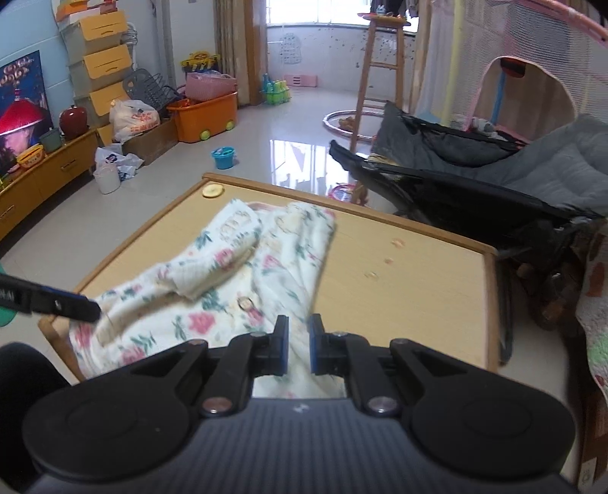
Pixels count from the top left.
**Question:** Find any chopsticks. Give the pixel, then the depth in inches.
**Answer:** not found

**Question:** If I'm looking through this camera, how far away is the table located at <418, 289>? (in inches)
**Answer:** 11.7

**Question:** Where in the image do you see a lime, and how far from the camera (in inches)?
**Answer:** not found

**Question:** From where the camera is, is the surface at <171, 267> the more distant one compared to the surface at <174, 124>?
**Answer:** no

